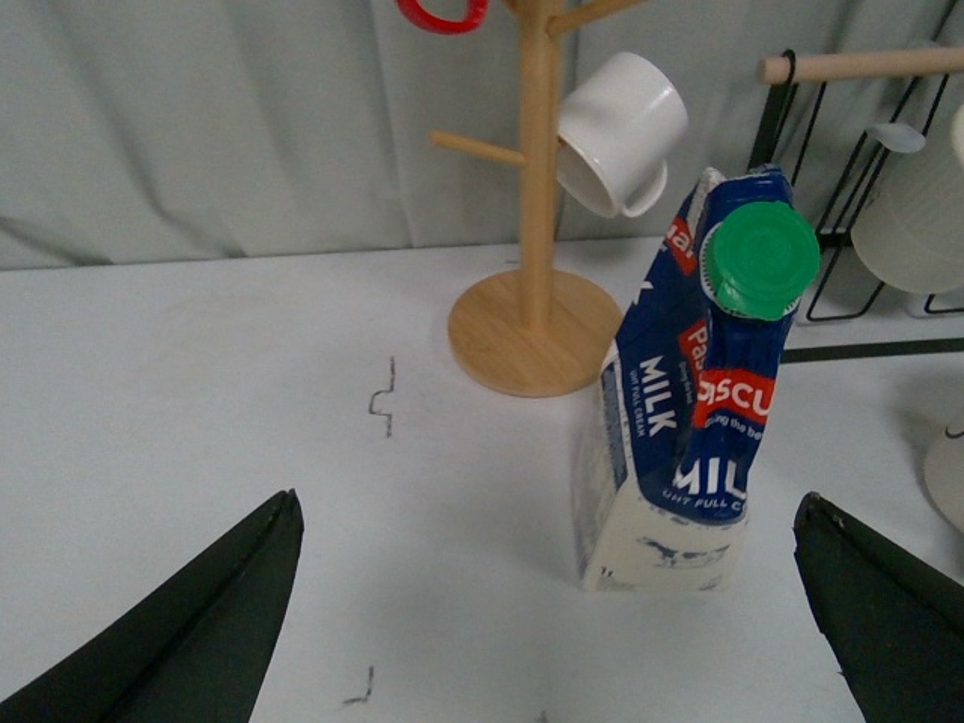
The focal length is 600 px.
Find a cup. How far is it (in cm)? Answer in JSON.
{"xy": [624, 119], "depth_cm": 32.3}
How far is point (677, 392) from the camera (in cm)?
23.1
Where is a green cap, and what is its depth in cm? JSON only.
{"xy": [761, 255], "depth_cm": 16.3}
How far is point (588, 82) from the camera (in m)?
0.34
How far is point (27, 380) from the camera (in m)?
0.43
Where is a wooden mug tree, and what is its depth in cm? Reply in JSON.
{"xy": [533, 327], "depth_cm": 41.5}
